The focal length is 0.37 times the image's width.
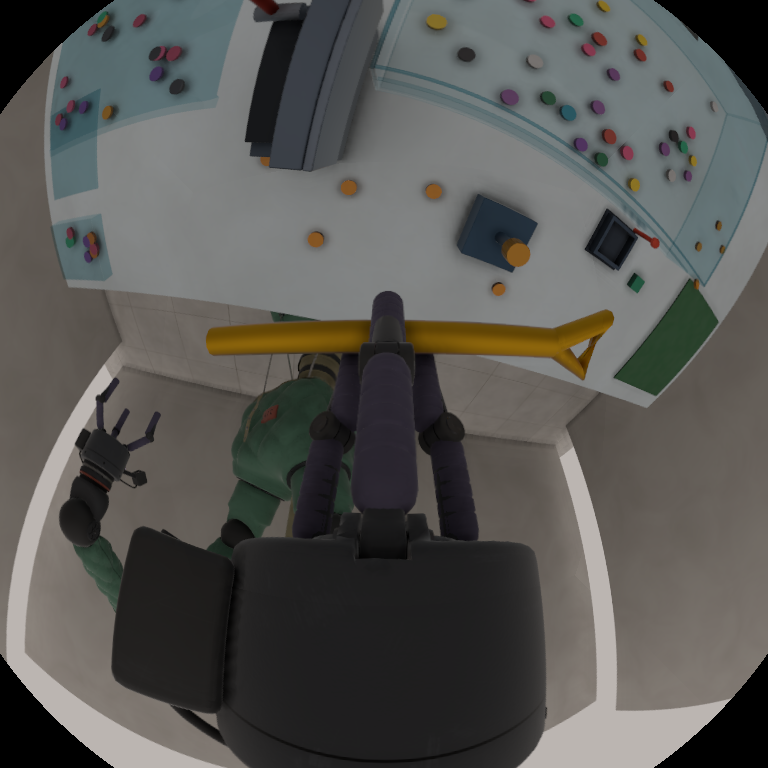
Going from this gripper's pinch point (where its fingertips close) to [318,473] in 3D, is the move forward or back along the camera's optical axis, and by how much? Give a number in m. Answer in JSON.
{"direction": "back", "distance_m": 0.034}

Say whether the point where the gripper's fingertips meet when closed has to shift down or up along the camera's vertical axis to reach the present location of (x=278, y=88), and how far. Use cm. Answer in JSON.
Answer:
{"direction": "up", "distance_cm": 30.3}

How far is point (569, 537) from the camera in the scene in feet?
5.592

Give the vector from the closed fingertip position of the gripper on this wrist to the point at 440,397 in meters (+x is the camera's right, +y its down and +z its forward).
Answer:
(0.023, 0.021, -0.012)

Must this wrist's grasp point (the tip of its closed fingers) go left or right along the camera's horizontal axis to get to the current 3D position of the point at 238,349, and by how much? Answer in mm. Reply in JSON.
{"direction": "left", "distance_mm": 74}

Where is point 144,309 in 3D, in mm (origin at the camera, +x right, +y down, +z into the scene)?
(-1523, -474, 1300)

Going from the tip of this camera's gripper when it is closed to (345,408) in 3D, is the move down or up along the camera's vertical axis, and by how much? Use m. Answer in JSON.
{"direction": "down", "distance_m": 0.025}

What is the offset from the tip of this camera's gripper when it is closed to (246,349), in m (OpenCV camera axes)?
(-0.070, -0.002, -0.004)

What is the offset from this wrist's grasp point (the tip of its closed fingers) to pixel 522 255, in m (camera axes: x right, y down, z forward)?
(0.184, -0.157, 0.190)

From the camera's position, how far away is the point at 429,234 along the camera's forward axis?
0.418 m

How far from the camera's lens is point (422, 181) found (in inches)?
13.83

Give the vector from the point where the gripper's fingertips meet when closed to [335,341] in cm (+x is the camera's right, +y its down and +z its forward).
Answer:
(-2.4, -0.4, -0.7)

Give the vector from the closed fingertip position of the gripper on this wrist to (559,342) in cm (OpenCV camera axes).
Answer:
(8.7, -0.6, -0.9)

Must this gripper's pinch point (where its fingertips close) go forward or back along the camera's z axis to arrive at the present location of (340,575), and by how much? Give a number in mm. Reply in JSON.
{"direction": "back", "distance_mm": 97}

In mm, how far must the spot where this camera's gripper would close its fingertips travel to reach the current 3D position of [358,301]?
414

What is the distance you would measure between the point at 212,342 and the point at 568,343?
0.182m

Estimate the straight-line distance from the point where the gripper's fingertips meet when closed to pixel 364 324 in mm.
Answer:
17

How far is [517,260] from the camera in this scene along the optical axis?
1.077ft
